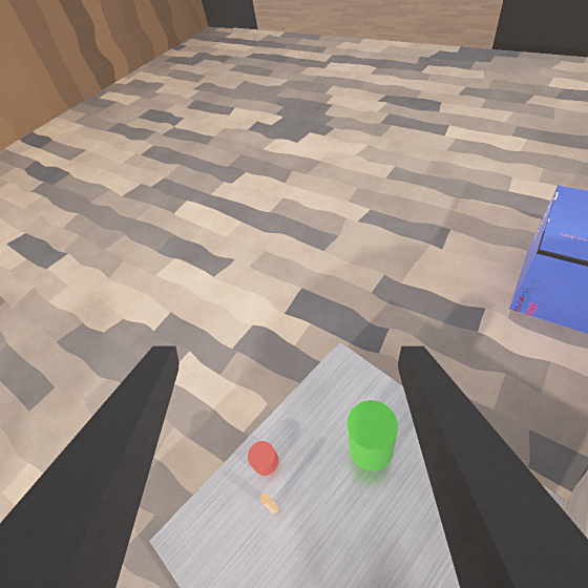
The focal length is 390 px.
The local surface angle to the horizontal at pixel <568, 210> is 0°.
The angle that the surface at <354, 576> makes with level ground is 0°.
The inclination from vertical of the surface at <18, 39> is 0°.
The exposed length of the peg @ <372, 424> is 0.045 metres.
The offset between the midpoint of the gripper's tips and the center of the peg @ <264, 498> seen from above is 0.037 metres.
